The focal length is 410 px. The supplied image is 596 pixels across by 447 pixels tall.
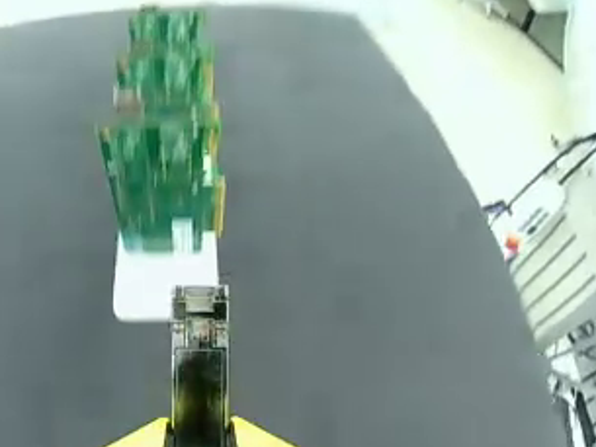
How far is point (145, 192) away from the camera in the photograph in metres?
0.230

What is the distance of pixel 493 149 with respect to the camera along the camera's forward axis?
2027 mm

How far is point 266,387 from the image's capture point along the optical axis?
27.1 cm

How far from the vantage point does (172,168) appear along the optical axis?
0.725 ft

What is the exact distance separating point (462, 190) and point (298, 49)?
31.8cm

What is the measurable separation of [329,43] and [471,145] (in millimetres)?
1614

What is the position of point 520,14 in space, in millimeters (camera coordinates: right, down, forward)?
(2718, -2451, 3857)

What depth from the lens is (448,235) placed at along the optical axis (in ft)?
1.321

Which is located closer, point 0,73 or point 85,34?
point 0,73

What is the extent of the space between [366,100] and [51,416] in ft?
1.633

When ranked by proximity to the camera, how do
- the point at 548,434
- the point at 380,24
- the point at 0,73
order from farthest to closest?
the point at 380,24 > the point at 0,73 > the point at 548,434

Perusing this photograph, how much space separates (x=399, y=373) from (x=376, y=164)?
0.231 m

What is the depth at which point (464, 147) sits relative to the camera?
1.956 meters

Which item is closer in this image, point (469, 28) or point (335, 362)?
point (335, 362)

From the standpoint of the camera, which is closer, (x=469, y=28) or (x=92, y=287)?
(x=92, y=287)

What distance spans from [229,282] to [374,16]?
97.49 inches

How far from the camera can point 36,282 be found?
0.279 meters

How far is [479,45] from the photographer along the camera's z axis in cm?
303.4

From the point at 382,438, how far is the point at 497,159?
6.718ft

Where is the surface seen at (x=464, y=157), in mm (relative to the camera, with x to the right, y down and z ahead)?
(825, -335, 1897)

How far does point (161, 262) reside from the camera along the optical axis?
1.015ft

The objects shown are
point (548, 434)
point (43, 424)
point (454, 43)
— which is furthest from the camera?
point (454, 43)

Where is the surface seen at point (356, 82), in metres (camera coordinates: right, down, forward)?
(0.088, -0.196, 0.553)
